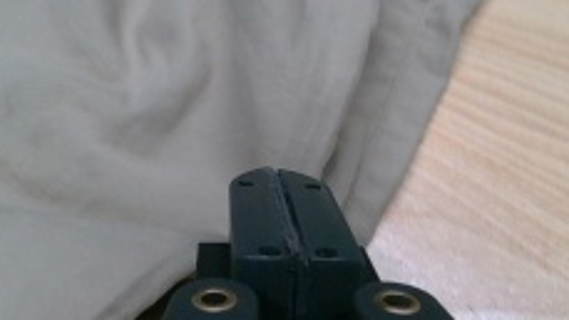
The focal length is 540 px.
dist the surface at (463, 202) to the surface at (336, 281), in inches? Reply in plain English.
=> The distance is about 3.0 inches.
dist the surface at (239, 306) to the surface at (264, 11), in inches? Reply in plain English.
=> The distance is about 4.8 inches.
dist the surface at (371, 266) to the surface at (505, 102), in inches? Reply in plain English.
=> The distance is about 3.7 inches.
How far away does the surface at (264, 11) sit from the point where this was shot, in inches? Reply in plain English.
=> The surface at (264, 11) sits about 6.7 inches away.
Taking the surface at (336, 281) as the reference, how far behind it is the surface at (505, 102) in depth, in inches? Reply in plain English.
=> Around 3.3 inches deeper.
